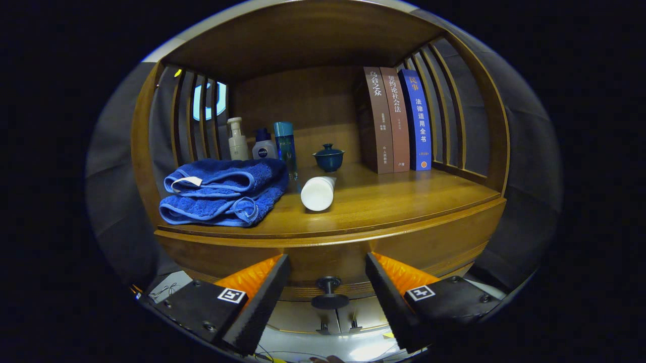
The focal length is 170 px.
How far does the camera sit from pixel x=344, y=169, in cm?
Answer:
It's roughly 39.6 centimeters from the lens.
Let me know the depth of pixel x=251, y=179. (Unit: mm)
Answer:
That's 179 millimeters.
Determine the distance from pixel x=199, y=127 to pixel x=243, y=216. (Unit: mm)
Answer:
312 millimeters or so.
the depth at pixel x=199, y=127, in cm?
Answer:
Maybe 27.3 centimeters.
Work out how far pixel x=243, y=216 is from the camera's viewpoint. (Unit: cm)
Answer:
I'd say 15.5 centimeters.
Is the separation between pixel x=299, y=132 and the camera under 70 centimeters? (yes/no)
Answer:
Yes
